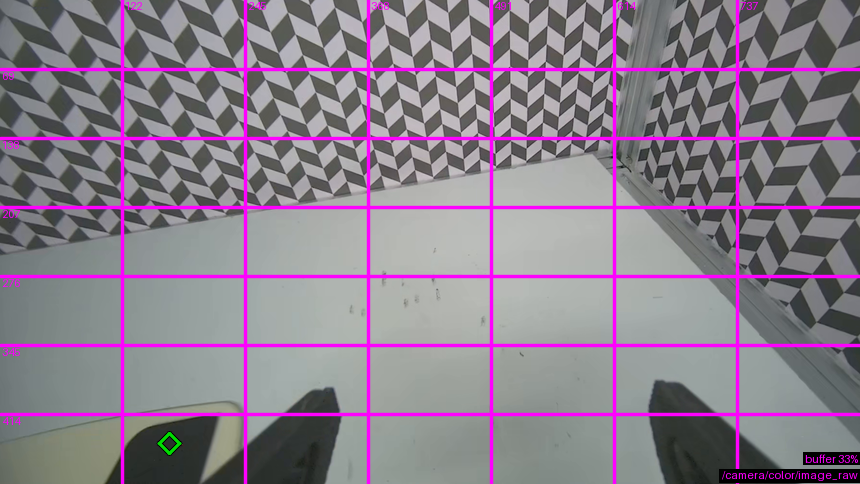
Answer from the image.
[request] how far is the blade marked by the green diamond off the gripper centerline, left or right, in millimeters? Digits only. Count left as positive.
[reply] 209
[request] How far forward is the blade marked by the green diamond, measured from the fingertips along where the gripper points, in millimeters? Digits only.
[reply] 74
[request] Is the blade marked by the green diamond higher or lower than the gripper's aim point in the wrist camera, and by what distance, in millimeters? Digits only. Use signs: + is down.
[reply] 158
